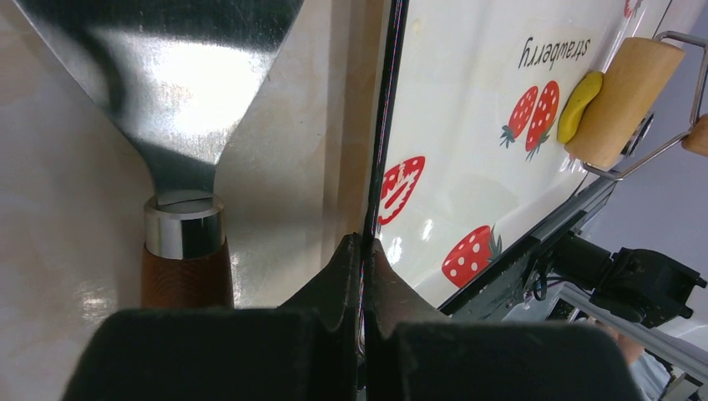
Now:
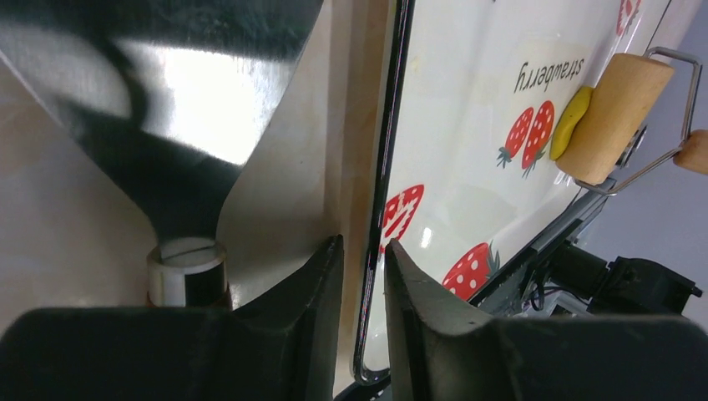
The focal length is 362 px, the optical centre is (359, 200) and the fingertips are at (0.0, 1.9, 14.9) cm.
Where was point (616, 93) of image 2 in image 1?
[626, 78]
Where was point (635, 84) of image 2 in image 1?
[645, 68]
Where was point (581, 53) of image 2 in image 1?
[588, 33]
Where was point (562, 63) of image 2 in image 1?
[568, 42]
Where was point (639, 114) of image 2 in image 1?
[648, 97]
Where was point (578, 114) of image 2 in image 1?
[586, 98]
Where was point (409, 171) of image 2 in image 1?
[409, 142]
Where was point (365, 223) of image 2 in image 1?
[365, 192]
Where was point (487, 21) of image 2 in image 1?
[490, 4]
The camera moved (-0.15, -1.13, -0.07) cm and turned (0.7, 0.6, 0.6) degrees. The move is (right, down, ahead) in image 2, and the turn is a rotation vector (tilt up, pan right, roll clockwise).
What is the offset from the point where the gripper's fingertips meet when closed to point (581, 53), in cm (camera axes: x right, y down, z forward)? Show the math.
In image 1: (588, 33)
Lens distortion: small
Corrected for the turn = (588, 33) rotated by (-0.7, -0.6, -0.6) degrees = (580, 37)
Parallax in y = 37 - 53 = -16 px
Pixels from centre = 37 - 200 = -163 px
Depth = (focal length · move down - pixels from centre · move ahead) / parallax = (362 · (-1.13) - (-163) · (-0.07)) / (-16) = (-409.06 - 11.41) / (-16) = -420.47 / (-16) = 26.3 cm
Right of the camera ≈ 16.4 cm
Down from the camera ≈ -10.8 cm
From the fingertips = (right, down, depth) - fingertips = (16.4, -10.8, 26.3) - (0.0, 1.9, 14.9) = (16.4, -12.7, 11.4) cm
Is that point where the fingertips would close? no
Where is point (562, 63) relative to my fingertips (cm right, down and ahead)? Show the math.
In image 1: (568, 42)
Lens distortion: small
Corrected for the turn = (568, 42) rotated by (-0.7, -0.6, -0.6) degrees = (560, 46)
Parallax in y = 46 - 63 = -17 px
Pixels from centre = 46 - 200 = -154 px
Depth = (focal length · move down - pixels from centre · move ahead) / parallax = (362 · (-1.13) - (-154) · (-0.07)) / (-17) = (-409.06 - 10.78) / (-17) = -419.84 / (-17) = 24.7 cm
Right of the camera ≈ 14.0 cm
Down from the camera ≈ -9.4 cm
From the fingertips = (right, down, depth) - fingertips = (14.0, -9.4, 24.7) - (0.0, 1.9, 14.9) = (14.0, -11.3, 9.8) cm
Is that point where the fingertips would close? no
